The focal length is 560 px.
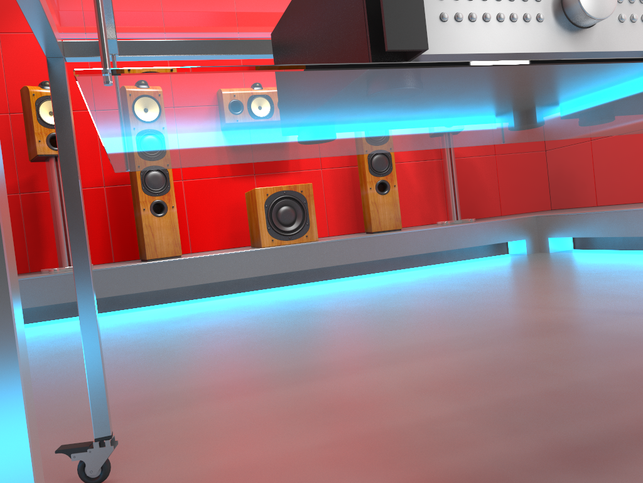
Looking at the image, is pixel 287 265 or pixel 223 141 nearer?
pixel 223 141

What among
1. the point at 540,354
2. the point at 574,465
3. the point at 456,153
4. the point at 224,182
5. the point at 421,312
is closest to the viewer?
the point at 574,465

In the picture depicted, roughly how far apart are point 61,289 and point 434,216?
2733 mm

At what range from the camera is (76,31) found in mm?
829

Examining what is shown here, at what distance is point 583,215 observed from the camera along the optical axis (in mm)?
3324

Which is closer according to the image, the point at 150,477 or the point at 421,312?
the point at 150,477

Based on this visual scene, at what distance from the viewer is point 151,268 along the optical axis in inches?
117

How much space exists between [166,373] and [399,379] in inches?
26.2

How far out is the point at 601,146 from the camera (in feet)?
13.6

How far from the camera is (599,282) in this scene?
7.32 feet

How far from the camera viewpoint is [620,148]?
13.0 ft

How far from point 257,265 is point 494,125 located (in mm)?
2435

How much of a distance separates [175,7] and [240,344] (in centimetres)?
122

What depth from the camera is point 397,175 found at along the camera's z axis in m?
4.28

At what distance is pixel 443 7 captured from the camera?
1.58ft

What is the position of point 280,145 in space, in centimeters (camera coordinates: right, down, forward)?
(-6, -13, 77)

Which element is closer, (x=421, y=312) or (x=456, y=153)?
(x=421, y=312)

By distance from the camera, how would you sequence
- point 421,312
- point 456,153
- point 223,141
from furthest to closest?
1. point 456,153
2. point 421,312
3. point 223,141

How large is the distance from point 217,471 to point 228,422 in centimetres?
22

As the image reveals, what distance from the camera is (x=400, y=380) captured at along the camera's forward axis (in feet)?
4.01

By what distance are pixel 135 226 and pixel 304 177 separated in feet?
4.02

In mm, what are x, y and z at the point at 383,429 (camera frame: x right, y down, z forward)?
(107, 321, 951)

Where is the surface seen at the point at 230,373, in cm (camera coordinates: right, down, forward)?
(-24, 34, 145)
